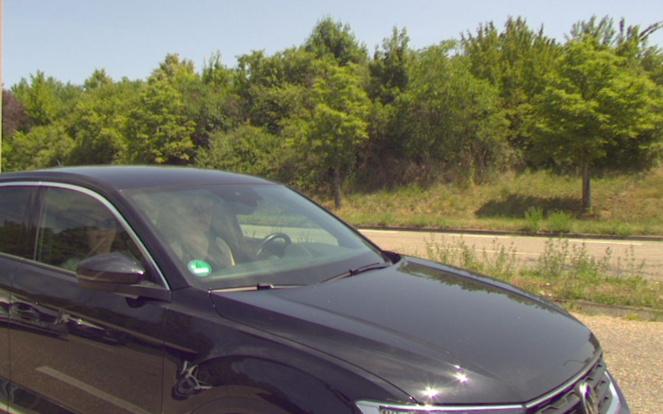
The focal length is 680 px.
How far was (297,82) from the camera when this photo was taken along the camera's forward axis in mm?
35464

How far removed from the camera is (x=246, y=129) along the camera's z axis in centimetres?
3256

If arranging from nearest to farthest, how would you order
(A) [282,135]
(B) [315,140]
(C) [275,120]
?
(B) [315,140] < (A) [282,135] < (C) [275,120]

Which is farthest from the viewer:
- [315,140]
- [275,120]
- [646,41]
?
[646,41]

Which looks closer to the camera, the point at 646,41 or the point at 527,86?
the point at 527,86

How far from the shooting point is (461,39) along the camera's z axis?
3351 cm

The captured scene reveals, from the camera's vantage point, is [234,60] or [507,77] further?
[234,60]

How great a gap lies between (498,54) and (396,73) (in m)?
4.60

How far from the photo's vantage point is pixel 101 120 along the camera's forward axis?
36152 mm

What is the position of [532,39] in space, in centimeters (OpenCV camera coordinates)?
(928, -768, 3299)

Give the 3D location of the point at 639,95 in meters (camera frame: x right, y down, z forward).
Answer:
(10.54, -3.80, 25.06)

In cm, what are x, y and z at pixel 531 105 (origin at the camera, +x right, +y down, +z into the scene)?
(860, -432, 3087)

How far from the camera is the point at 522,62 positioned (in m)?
32.6

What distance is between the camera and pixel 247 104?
36199 millimetres

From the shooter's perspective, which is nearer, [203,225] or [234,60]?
[203,225]

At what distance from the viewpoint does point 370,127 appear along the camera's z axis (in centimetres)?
3000

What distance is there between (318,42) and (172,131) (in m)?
11.1

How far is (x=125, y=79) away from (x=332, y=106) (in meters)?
23.9

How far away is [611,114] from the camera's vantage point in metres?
25.2

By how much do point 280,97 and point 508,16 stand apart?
11.6 m

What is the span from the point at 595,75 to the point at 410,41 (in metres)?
8.77

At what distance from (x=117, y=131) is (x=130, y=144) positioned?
2.91 ft

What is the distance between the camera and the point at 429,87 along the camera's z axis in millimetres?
32008
